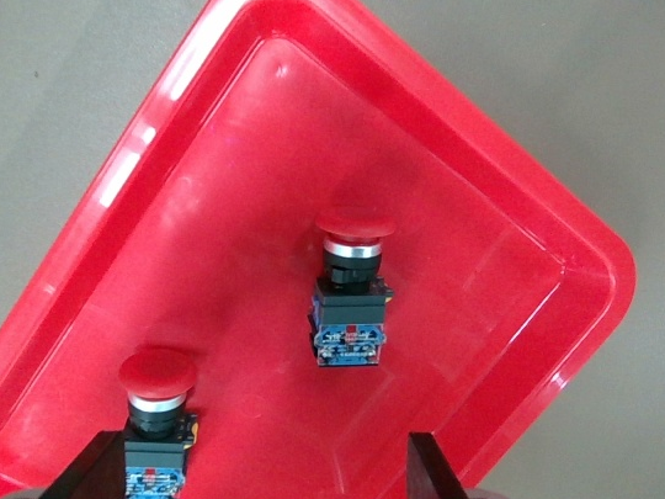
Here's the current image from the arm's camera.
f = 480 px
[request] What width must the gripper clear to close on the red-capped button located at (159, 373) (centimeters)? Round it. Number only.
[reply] 4
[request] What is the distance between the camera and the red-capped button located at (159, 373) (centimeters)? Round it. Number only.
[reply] 24
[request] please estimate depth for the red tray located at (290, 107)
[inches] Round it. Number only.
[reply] 9
